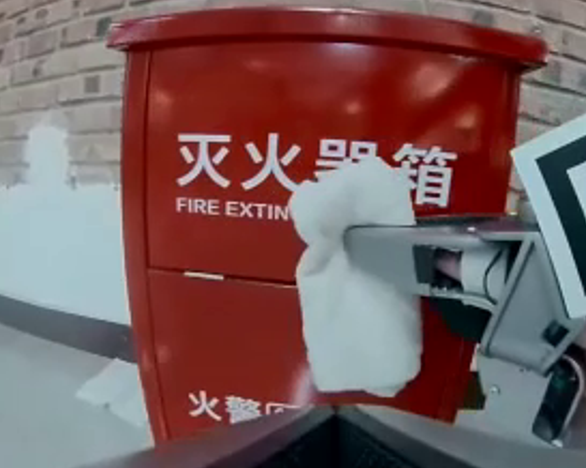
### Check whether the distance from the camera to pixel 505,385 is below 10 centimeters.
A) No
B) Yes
A

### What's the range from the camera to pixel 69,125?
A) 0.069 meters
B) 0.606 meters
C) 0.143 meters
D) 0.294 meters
B

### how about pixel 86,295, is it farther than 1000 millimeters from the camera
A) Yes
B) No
B

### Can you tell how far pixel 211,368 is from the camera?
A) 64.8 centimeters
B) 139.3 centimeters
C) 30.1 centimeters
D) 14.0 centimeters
C

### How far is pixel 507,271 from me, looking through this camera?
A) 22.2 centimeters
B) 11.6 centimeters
B

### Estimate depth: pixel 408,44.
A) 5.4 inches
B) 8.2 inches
B

